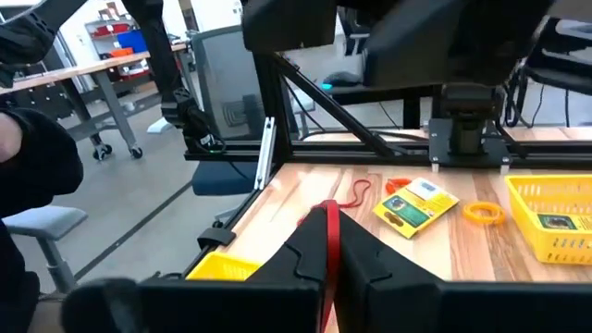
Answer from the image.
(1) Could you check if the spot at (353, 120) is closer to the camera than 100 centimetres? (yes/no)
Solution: yes
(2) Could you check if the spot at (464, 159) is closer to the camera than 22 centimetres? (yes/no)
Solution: no
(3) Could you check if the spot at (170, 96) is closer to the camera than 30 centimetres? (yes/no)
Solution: no
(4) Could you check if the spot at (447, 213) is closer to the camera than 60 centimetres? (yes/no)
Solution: yes
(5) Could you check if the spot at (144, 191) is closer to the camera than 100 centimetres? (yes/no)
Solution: no
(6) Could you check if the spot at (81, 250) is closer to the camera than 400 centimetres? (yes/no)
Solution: yes
